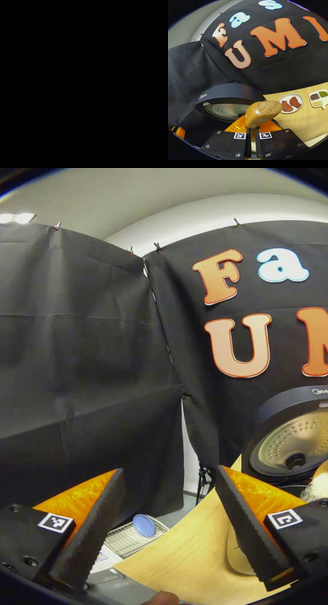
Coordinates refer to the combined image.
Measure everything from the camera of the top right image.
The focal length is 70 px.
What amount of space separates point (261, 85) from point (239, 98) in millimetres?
679

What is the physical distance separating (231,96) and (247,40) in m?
0.612

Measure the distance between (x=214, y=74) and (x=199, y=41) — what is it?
788 millimetres

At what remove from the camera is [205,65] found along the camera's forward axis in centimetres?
87.2

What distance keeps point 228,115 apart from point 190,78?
0.822 meters

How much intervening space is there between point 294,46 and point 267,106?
54.3 cm

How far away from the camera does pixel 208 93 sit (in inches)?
4.53

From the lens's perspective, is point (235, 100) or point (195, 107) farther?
point (195, 107)

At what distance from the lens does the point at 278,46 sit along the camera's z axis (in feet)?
1.479

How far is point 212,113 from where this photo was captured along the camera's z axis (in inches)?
7.58

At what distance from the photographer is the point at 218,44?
739mm

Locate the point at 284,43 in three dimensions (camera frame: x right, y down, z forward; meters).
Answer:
(0.262, -0.311, 0.413)

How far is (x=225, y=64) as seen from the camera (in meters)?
0.866

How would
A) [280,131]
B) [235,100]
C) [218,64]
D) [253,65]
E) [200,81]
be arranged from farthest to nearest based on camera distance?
[218,64] > [200,81] > [253,65] > [235,100] > [280,131]

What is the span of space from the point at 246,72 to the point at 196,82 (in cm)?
65.1

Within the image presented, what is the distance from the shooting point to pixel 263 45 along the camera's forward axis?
0.506 m

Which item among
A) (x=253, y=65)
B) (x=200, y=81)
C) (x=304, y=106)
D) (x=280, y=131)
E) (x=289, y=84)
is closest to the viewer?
(x=280, y=131)

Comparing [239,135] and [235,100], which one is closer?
[239,135]

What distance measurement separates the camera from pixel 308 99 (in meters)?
0.350

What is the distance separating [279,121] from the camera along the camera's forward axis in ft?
1.131

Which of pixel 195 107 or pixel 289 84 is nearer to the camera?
pixel 195 107

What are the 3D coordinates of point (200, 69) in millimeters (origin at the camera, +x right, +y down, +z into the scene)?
(-655, -175, 810)

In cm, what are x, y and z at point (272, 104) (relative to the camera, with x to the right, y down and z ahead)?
(2.9, 3.3, 7.6)
